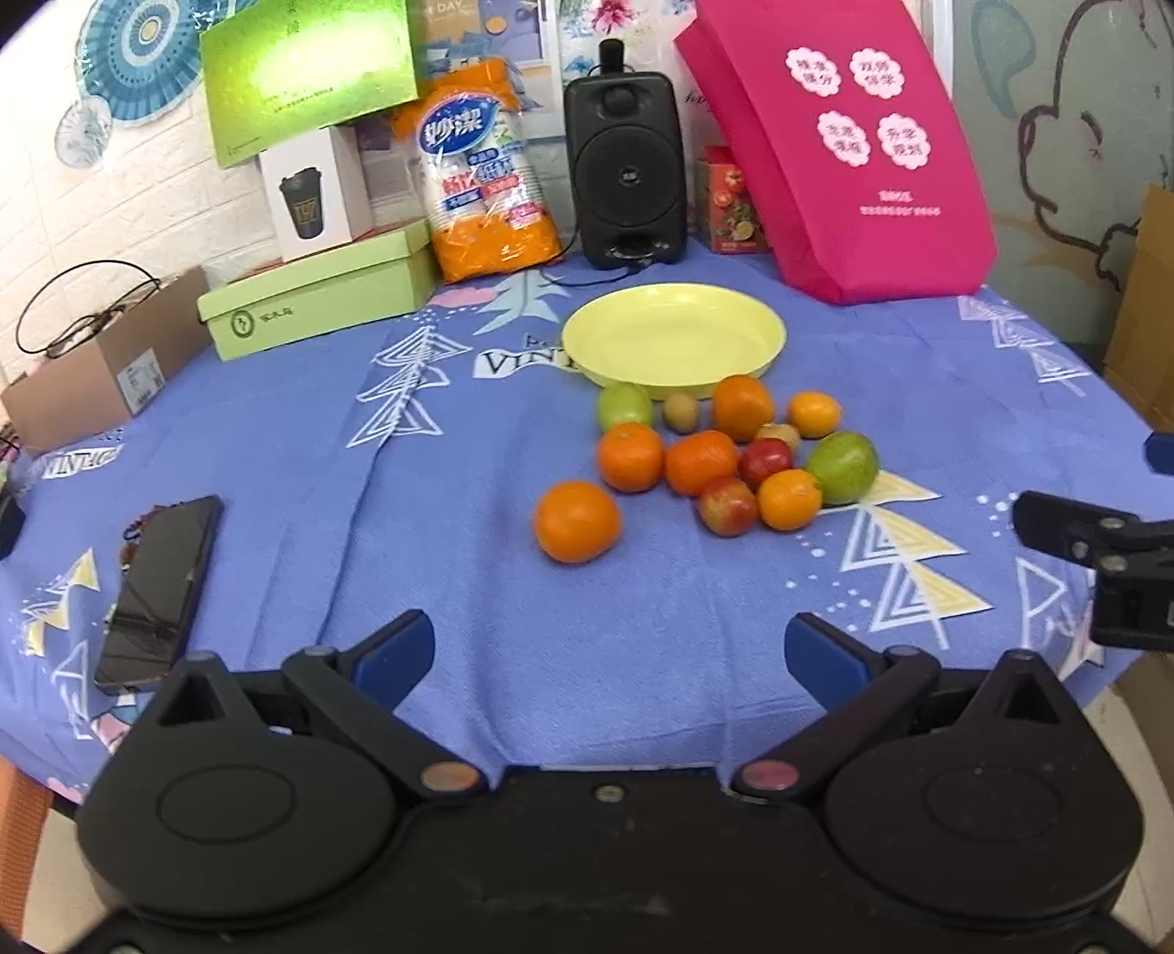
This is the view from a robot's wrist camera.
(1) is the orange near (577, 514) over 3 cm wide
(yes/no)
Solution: yes
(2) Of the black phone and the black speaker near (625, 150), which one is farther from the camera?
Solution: black speaker
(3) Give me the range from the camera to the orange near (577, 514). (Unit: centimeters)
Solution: 26.7
